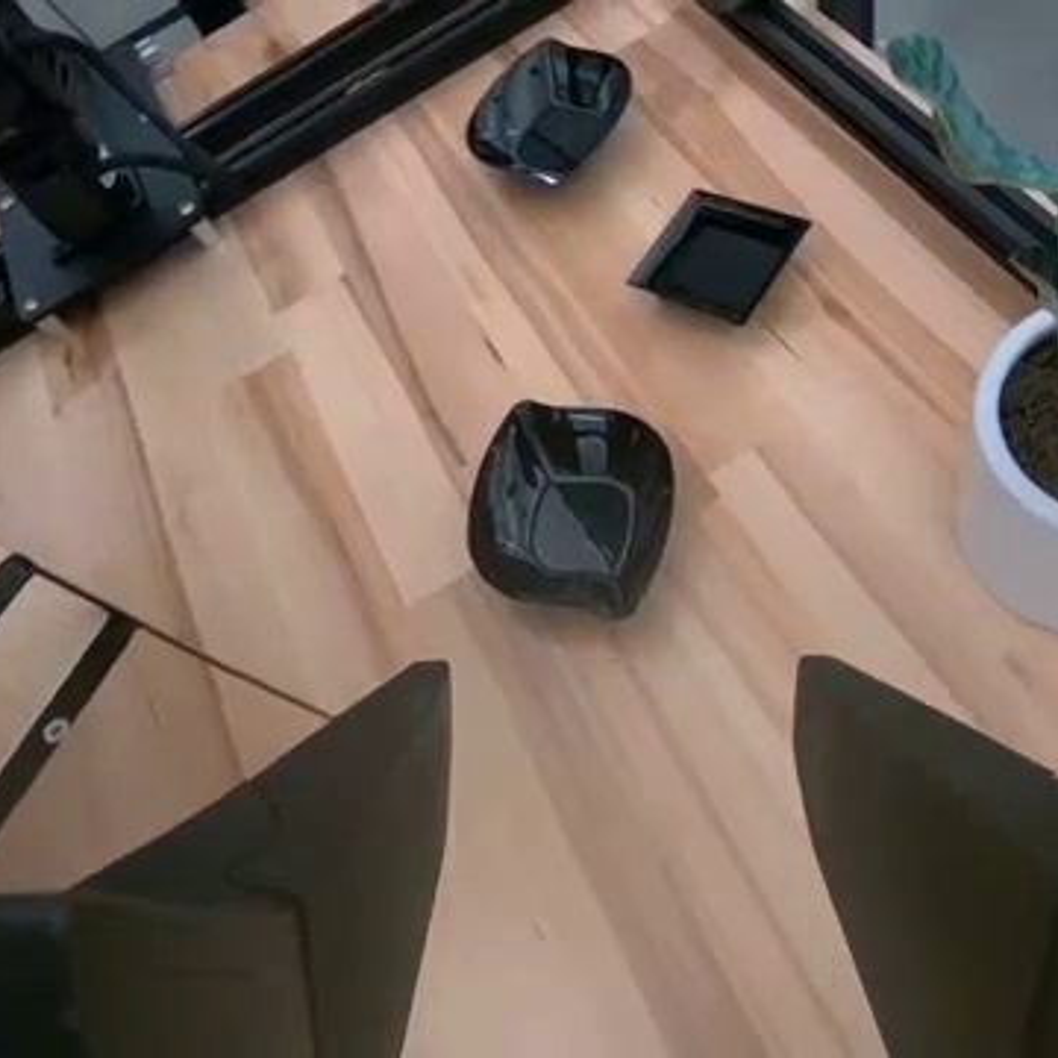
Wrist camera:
<question>What gripper opening do I need for the wavy black dish at (571, 498)?</question>
<answer>8.2 cm</answer>
<question>For the wavy black dish at (571, 498) and the glossy black dish at (709, 268), whose distance to the camera is larger?</question>
<answer>the glossy black dish</answer>
